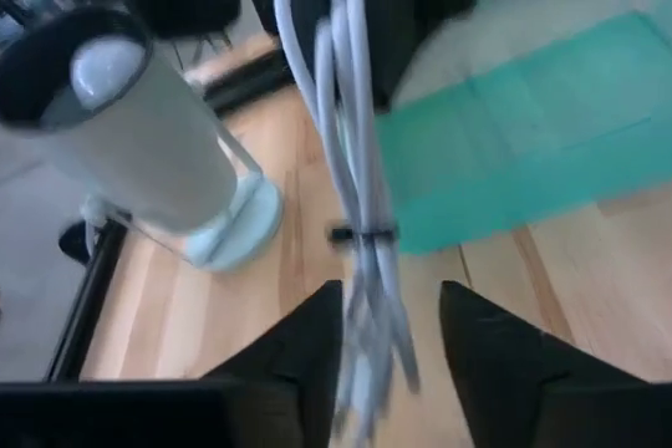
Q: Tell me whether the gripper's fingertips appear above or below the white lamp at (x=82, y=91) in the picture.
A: below
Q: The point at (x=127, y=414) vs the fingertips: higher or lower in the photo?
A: lower
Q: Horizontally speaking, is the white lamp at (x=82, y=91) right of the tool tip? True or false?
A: false
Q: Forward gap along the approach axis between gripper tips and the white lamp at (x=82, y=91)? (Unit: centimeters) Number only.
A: 19.9
